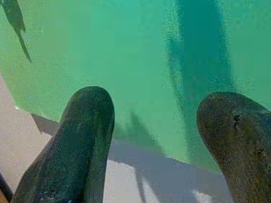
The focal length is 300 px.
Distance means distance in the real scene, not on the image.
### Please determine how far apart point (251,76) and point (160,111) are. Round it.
About 9 cm apart.

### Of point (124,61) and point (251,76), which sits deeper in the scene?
Point (124,61), it's more distant.

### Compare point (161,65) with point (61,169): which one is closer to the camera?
point (61,169)

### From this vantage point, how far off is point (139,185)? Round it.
About 37 cm.

